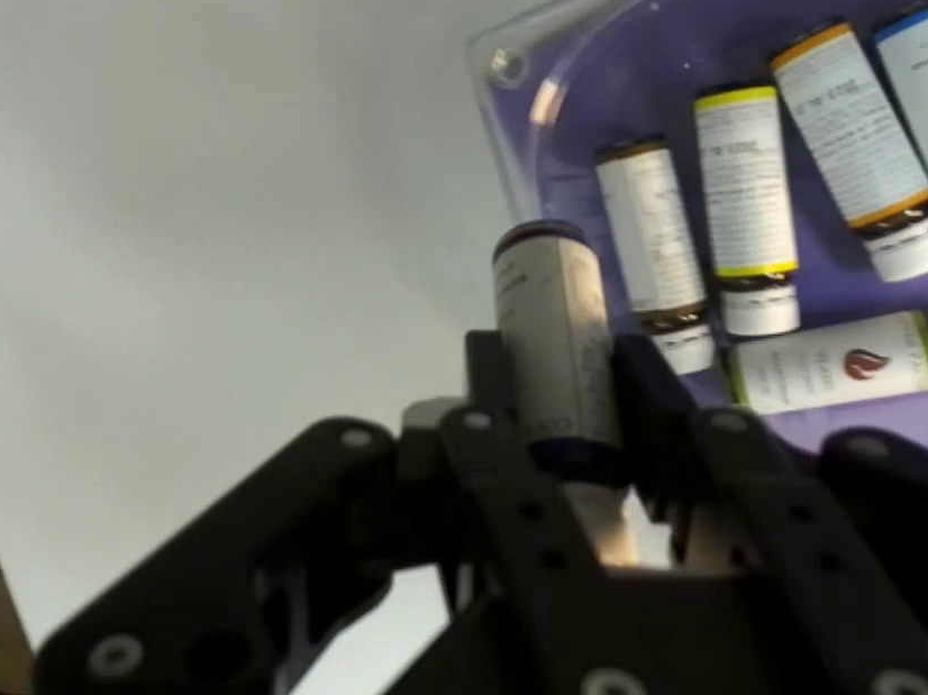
length the label at pixel (864, 154) please
Answer: 5.6 centimeters
I want to know how far the red drop emblem at pixel (864, 362) is from the camera.
Answer: 24.6 centimeters
Taking depth into account, what's the distance between the label at pixel (864, 154) and the red drop emblem at pixel (864, 362)?
Answer: 6.1 centimeters
From this vantage point, how far off is the label at pixel (864, 154)?
Answer: 23.8 centimeters
